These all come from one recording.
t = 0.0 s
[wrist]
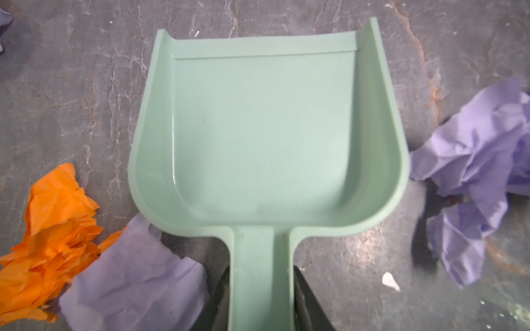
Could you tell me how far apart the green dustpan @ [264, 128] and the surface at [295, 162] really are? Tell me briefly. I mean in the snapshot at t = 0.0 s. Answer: It comes to 0.029 m.
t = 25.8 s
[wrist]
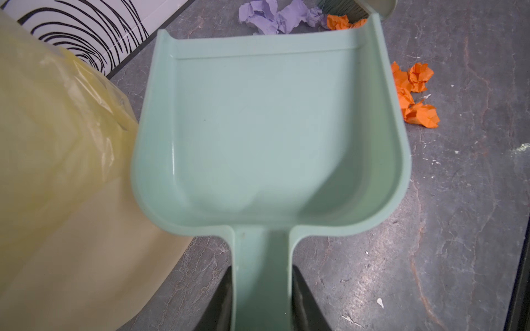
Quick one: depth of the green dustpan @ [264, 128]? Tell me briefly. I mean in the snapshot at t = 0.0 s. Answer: Roughly 0.122 m.
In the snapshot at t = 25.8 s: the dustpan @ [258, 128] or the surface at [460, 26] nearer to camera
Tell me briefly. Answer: The dustpan @ [258, 128] is the nearer one.
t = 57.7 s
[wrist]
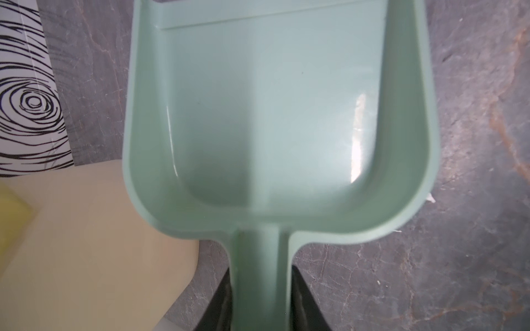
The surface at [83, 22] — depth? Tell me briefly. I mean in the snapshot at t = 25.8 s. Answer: About 0.330 m.
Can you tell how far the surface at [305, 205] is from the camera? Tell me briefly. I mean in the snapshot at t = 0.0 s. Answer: About 0.112 m.
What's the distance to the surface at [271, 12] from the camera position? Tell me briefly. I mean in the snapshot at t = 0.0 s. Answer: 0.137 m from the camera.
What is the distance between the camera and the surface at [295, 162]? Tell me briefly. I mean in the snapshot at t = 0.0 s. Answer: Depth: 0.117 m.
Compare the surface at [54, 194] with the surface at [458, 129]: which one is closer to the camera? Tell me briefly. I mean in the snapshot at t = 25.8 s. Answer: The surface at [54, 194] is closest.
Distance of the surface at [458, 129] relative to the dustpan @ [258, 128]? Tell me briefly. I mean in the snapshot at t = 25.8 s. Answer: They're about 0.383 m apart.
